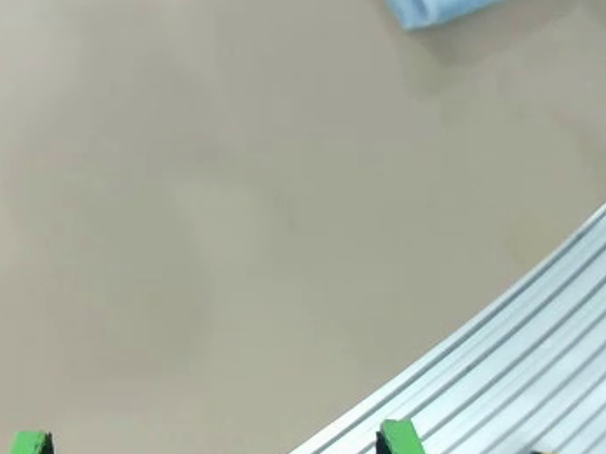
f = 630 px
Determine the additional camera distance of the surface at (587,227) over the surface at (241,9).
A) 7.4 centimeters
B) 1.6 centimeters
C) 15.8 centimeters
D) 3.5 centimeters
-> C) 15.8 centimeters
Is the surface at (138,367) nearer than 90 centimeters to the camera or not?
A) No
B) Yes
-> B) Yes
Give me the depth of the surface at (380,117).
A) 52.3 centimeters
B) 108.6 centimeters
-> A) 52.3 centimeters
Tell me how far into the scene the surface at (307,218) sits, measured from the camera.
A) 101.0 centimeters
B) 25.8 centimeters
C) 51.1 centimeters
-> C) 51.1 centimeters
